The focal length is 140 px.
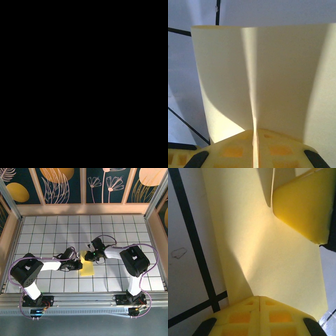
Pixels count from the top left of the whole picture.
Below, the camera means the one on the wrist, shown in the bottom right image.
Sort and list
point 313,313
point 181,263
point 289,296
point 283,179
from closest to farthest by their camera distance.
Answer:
1. point 181,263
2. point 283,179
3. point 289,296
4. point 313,313

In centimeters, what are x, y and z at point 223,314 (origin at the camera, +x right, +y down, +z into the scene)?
(-1.4, 3.1, 6.8)

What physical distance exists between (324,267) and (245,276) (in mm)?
101

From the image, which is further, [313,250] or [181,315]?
[313,250]

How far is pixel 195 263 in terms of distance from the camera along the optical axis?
0.068m

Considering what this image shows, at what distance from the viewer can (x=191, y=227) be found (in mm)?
64

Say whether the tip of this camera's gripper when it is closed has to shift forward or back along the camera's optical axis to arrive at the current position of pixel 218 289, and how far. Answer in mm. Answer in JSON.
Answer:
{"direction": "back", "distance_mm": 17}

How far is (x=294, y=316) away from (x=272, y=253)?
4.3 centimetres

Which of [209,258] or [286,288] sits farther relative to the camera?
[286,288]

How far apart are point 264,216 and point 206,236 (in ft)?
0.127

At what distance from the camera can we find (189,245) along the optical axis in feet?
0.212

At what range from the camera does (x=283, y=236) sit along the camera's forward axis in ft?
0.328

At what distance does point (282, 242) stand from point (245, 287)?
0.042m

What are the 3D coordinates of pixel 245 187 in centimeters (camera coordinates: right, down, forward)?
(-0.4, -3.6, 7.7)

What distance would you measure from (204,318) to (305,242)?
0.093m

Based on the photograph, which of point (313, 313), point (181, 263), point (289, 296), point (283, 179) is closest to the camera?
point (181, 263)

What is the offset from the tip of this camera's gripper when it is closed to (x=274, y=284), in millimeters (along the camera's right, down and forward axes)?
(13, -11, 8)

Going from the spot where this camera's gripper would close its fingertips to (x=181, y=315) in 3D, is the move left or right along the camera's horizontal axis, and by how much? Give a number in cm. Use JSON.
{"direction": "left", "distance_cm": 3.8}

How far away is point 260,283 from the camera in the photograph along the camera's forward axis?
0.307ft

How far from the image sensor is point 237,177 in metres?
0.074

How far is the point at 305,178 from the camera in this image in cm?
6.1

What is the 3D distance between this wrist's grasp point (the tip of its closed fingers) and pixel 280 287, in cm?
2.4

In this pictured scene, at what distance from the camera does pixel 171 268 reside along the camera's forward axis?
0.203ft

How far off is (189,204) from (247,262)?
0.144ft

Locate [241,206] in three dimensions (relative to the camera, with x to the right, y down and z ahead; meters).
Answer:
(-0.006, -0.025, 0.077)

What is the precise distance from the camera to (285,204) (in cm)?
7.5

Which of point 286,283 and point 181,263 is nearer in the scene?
point 181,263
